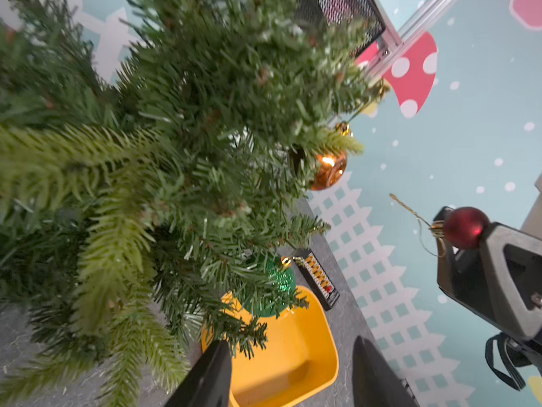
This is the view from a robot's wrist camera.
* **the small red ball L/R of the fingertips:** right
* **vertical aim offset for the small red ball, gripper frame (millimeters):** 5 up
* **gripper approach offset of the small red ball (millimeters):** 101
